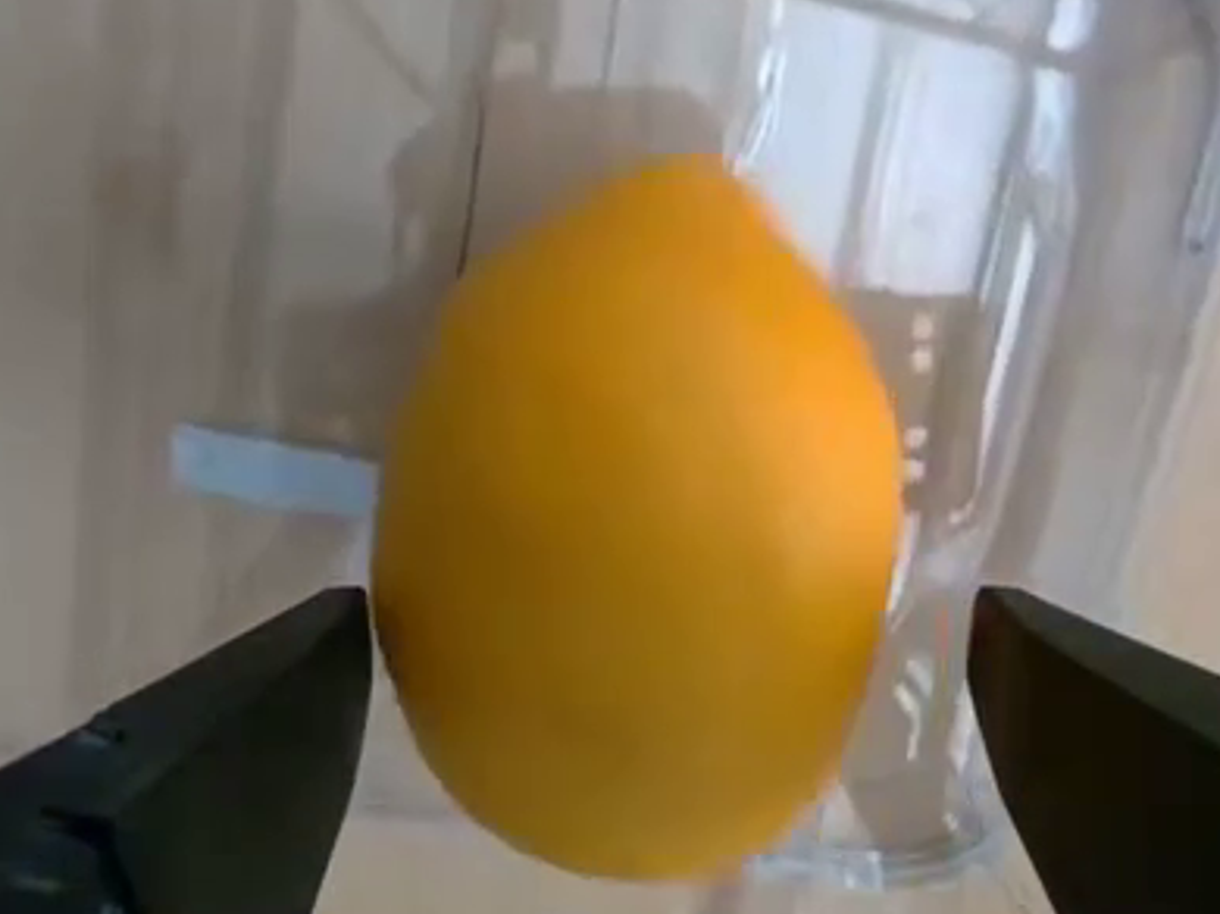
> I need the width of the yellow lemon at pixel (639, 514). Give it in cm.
Something like 5.5 cm.
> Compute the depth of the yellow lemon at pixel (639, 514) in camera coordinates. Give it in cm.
That's 9.7 cm.
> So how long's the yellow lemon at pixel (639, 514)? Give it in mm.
84 mm end to end.
